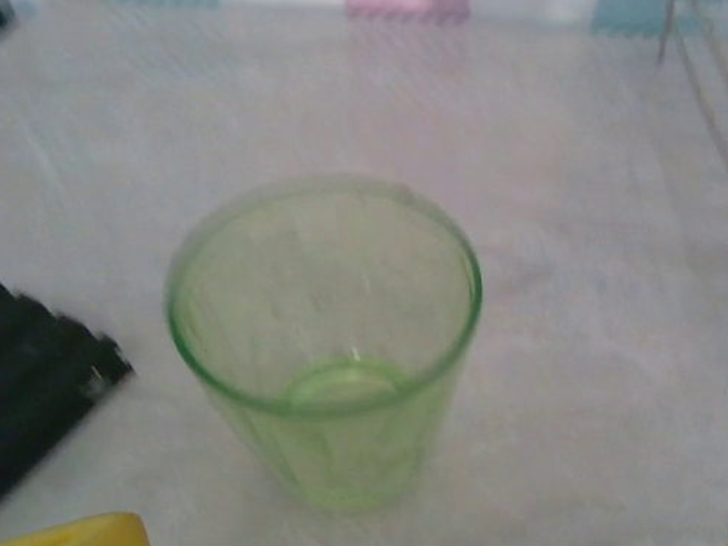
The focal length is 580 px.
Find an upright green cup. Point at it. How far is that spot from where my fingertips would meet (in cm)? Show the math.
Where the fingertips would meet: at (438, 545), depth ~ 9.3 cm
Upright green cup: at (326, 342), depth ~ 21.2 cm
Ahead = object depth - fingertip depth = 21.2 - 9.3 = 11.9 cm
Right of the fingertips ~ -4.0 cm
Down from the fingertips ~ -3.0 cm
Straight-line distance = sqrt(ahead**2 + right**2 + down**2) = sqrt(11.9**2 + (-4.0)**2 + (-3.0)**2) = 12.9 cm
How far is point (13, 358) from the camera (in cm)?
18.5
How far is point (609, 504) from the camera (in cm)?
18.6
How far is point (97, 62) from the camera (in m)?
0.342
